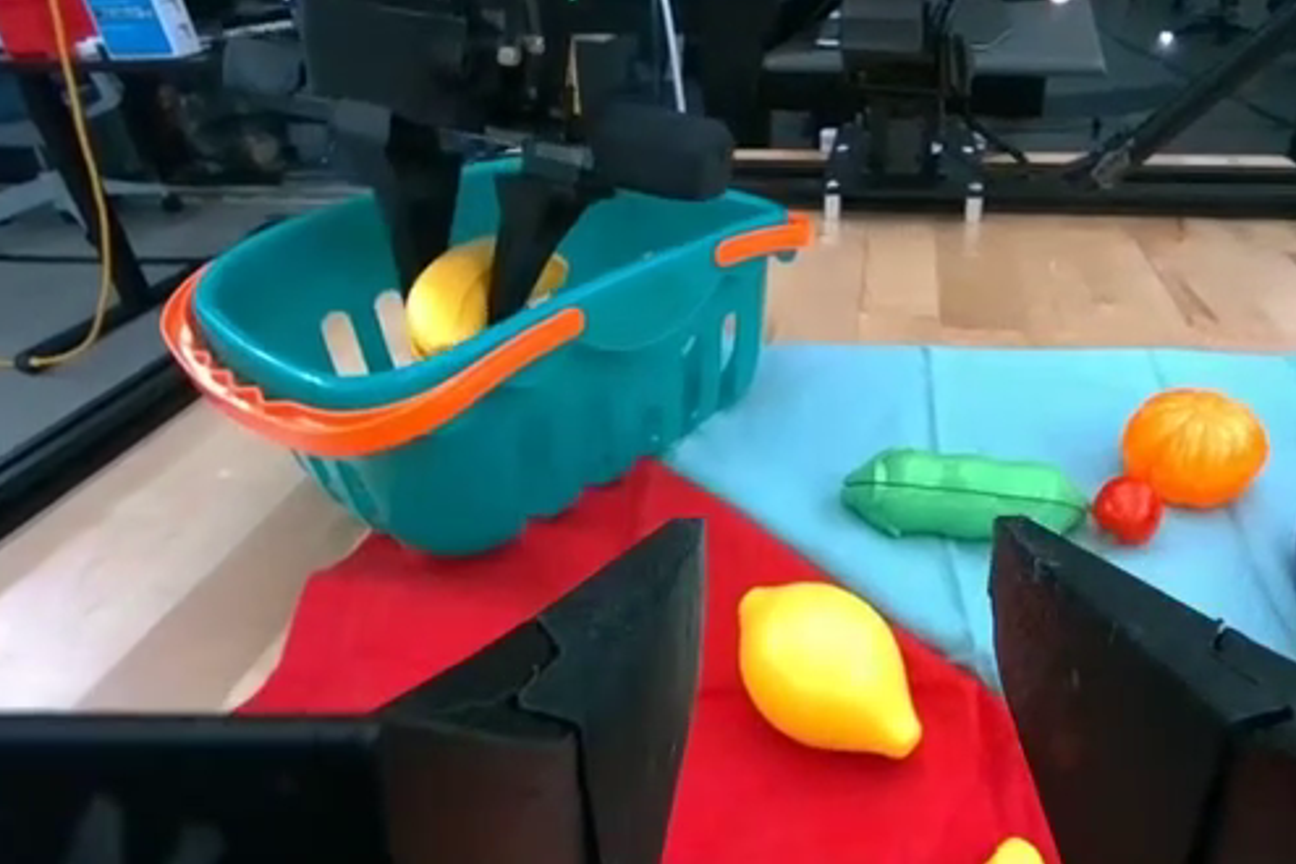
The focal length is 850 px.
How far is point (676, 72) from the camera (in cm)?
94.7
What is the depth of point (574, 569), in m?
0.307
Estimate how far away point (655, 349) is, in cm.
32.6
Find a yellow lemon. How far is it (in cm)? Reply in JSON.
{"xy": [828, 671], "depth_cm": 22.9}
